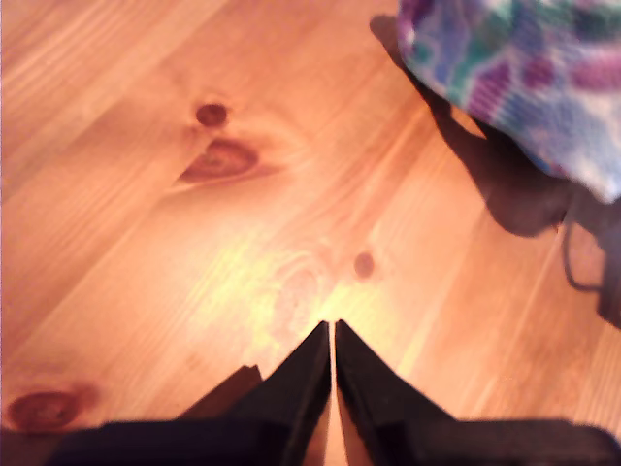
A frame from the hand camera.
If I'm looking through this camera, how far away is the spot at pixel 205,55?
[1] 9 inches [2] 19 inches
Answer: 1
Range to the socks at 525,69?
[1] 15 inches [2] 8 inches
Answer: 2
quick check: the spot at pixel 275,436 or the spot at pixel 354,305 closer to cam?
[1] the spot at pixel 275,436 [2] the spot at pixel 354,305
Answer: 1
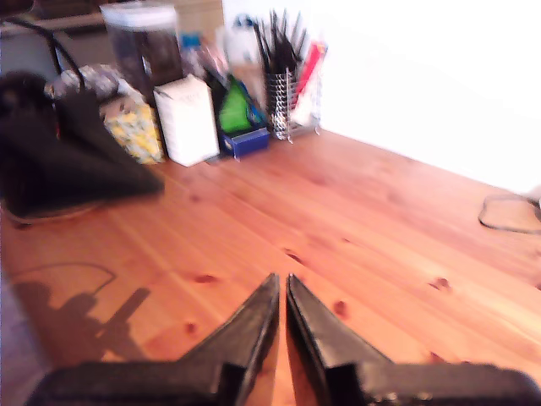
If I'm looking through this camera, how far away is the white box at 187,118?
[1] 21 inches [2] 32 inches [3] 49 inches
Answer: 2
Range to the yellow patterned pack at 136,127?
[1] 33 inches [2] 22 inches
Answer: 1
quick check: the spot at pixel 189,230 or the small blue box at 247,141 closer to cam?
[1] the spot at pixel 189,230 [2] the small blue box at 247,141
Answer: 1
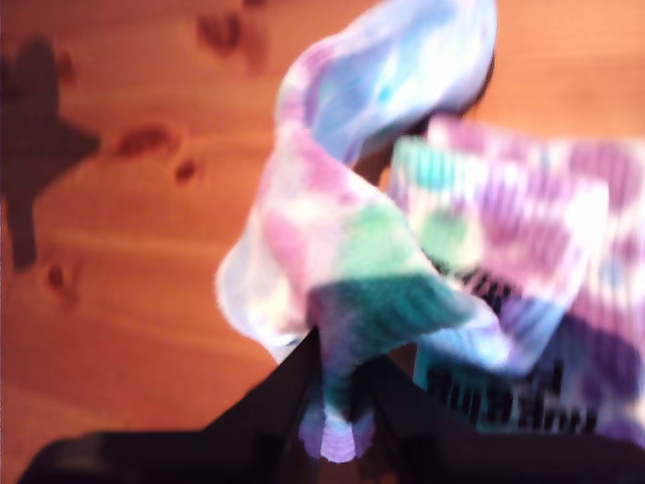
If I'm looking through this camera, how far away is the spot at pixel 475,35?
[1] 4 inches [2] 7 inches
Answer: 2
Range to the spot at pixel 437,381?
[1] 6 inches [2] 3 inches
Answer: 1
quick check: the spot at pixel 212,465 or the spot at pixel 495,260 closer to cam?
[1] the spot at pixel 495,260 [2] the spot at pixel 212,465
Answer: 2
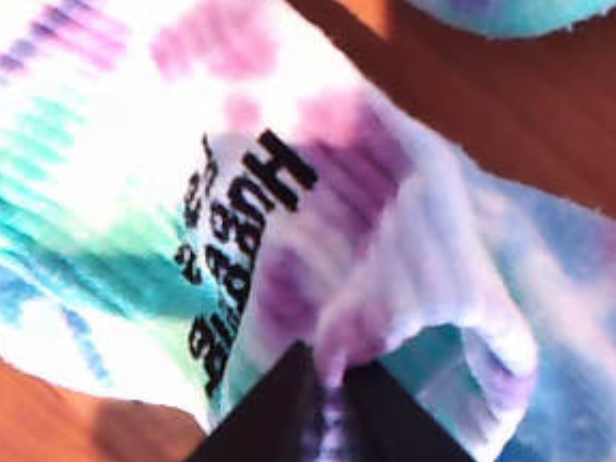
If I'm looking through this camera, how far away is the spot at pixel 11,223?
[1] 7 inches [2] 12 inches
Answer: 1
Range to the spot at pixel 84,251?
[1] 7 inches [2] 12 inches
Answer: 1
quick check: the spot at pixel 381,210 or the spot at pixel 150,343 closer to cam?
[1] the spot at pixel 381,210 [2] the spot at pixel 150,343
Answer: 1
